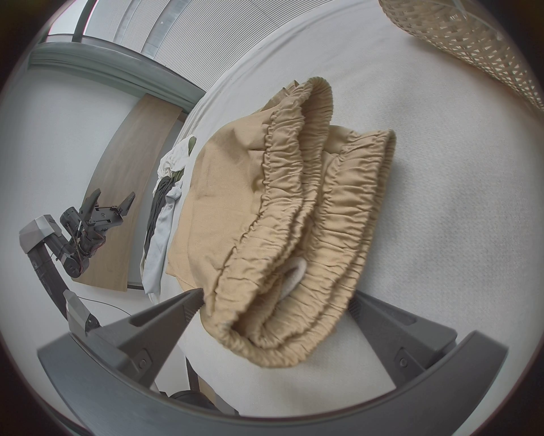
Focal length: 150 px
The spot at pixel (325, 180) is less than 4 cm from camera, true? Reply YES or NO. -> NO
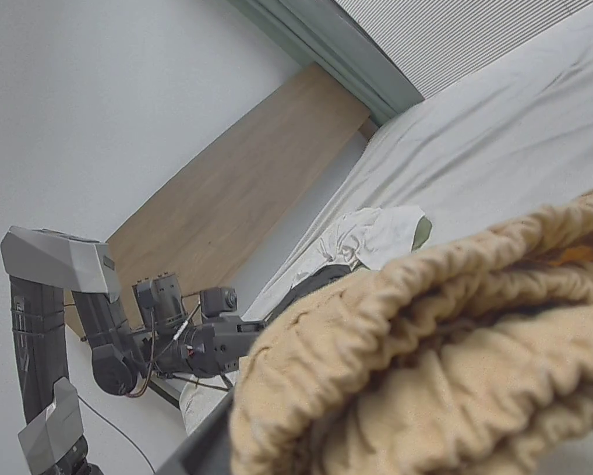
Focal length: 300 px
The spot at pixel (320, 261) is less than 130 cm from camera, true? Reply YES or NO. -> YES
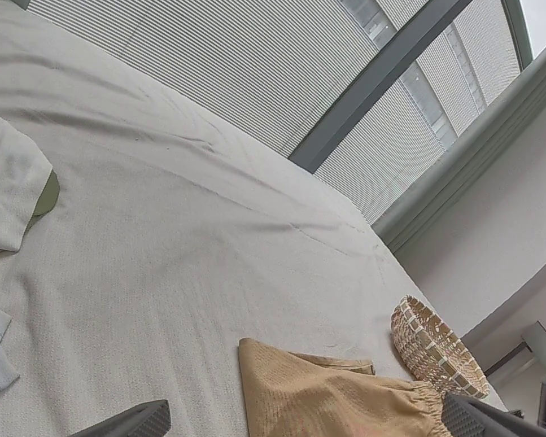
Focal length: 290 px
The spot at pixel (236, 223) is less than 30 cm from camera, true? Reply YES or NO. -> NO
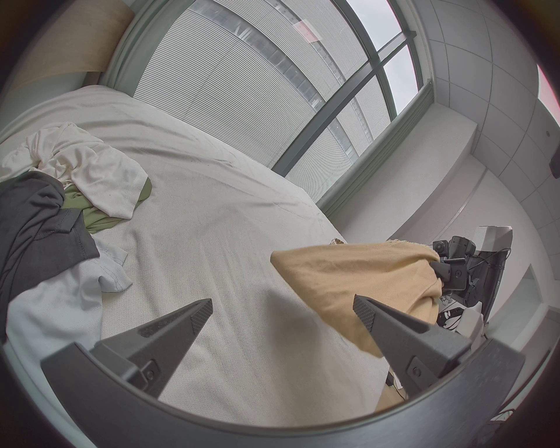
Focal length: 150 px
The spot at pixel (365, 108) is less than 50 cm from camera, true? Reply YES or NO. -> NO
